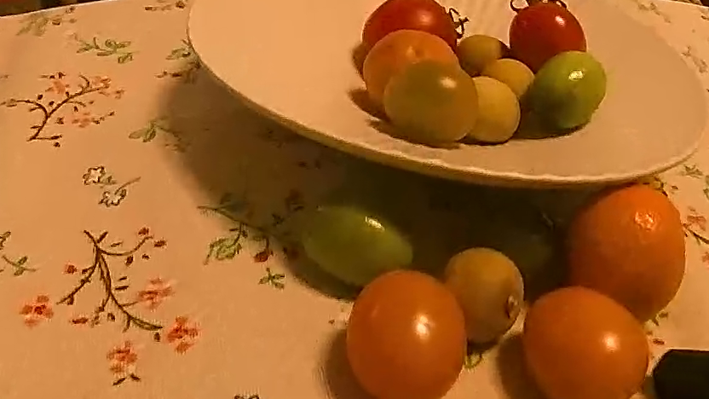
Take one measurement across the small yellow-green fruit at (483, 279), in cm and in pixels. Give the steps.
True size ≈ 2.4 cm
Edge pixels: (470, 248), (505, 332)
Size in pixels = √((505 - 470)² + (332 - 248)²) = 91 px
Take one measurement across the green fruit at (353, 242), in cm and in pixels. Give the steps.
True size ≈ 2.1 cm
Edge pixels: (332, 277), (370, 215)
Size in pixels = √((370 - 332)² + (277 - 215)²) = 73 px
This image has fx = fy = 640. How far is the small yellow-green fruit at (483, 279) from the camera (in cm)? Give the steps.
Depth = focal length × true size / size in pixels = 640 × 2.4 / 91 = 16.9 cm
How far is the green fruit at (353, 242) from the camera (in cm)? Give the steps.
Depth = focal length × true size / size in pixels = 640 × 2.1 / 73 = 18.4 cm
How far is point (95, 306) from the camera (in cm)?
18.0
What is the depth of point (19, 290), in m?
0.182
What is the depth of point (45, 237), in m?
0.199
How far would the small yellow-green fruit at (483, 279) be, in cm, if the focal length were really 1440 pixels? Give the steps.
Depth = focal length × true size / size in pixels = 1440 × 2.4 / 91 = 38.0 cm
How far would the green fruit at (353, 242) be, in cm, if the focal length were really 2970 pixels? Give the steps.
Depth = focal length × true size / size in pixels = 2970 × 2.1 / 73 = 85.4 cm
